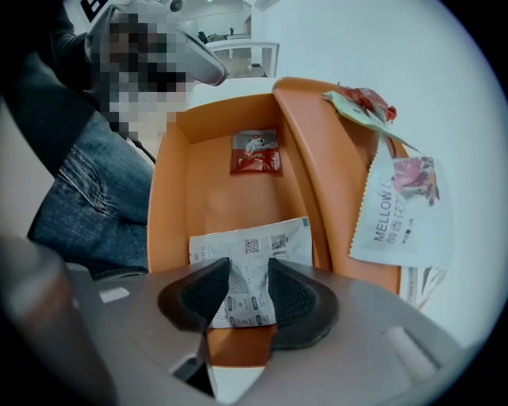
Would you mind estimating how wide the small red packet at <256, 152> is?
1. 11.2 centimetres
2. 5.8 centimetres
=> 2
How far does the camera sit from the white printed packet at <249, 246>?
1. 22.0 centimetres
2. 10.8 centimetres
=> 2
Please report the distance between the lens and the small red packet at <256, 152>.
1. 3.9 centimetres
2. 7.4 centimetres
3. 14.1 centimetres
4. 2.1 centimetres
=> 3
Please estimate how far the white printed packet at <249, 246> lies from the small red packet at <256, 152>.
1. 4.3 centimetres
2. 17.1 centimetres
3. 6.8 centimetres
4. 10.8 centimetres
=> 4
